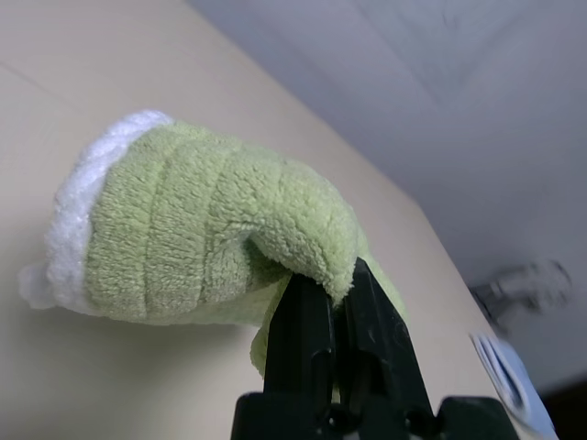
Q: What's the front-to-back distance from the spot at pixel (121, 181) to the spot at pixel (40, 203), relative to the camera? In centimeters, please.
A: 12.3 cm.
Q: What depth does the camera see the spot at pixel (294, 196) at? In centimeters, please.
A: 9.2 cm.
Q: Can you tell how far the green towel at (210, 220) is from the camera? In centimeters, please.
A: 9.0 cm.
Q: How far is the green towel at (210, 220) to the spot at pixel (28, 307)? In centimeters, please.
A: 14.5 cm.
Q: Distance of the spot at pixel (315, 215) from the lens? In centimeters, please.
A: 9.1 cm.
